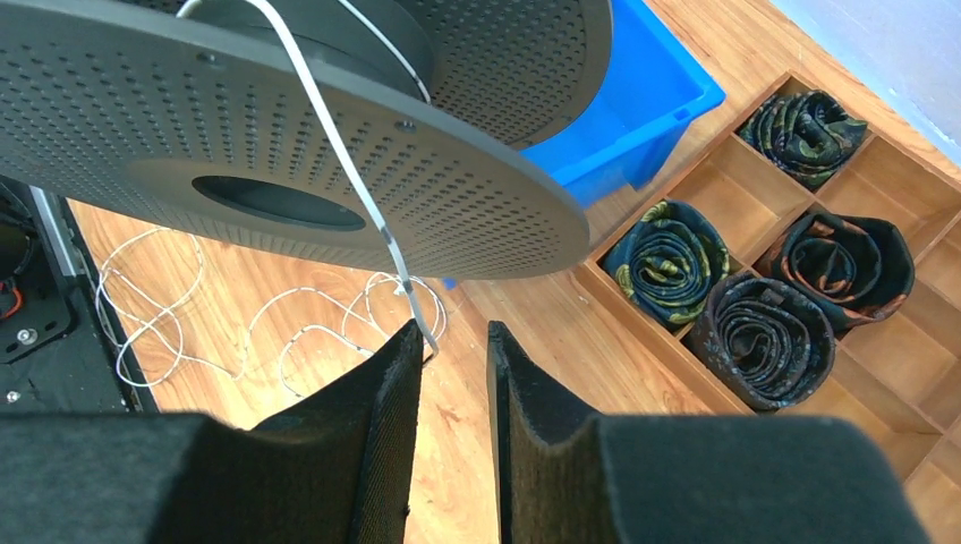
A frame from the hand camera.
Scanning this image left to right, as in English, would you reach the wooden divided tray located at [889, 390] after or before the centre?
after
Is the wooden divided tray located at [889, 390] closest to the right or left edge of the photo?
right
